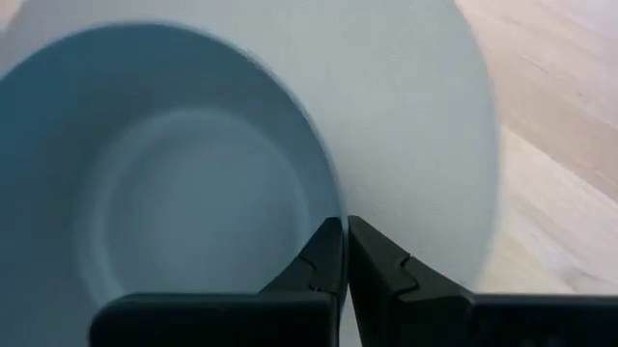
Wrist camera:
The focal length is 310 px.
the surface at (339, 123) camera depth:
18.1 cm
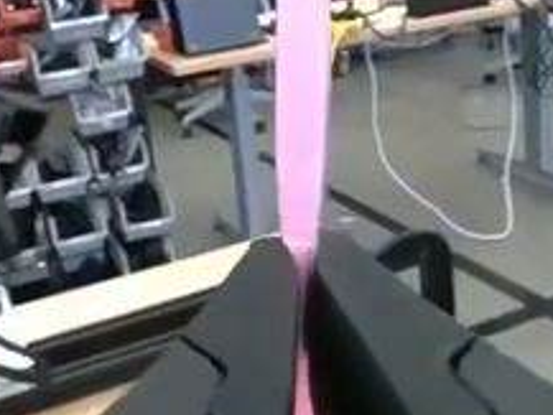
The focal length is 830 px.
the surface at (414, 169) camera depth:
359.9 cm
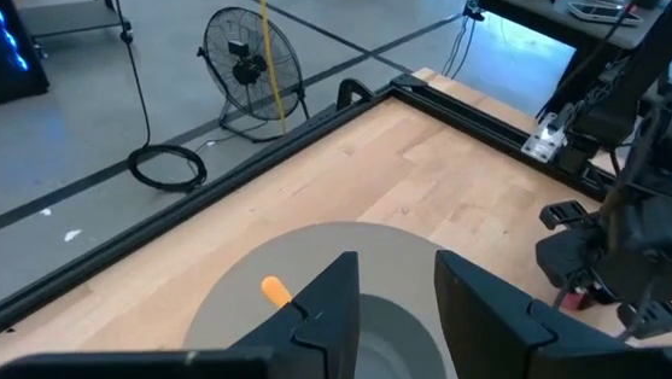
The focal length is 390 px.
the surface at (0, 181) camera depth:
169.4 cm
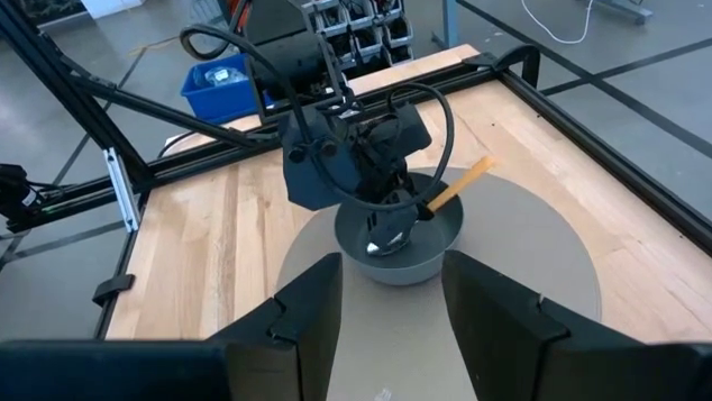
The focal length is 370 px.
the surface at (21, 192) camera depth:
69.8 cm
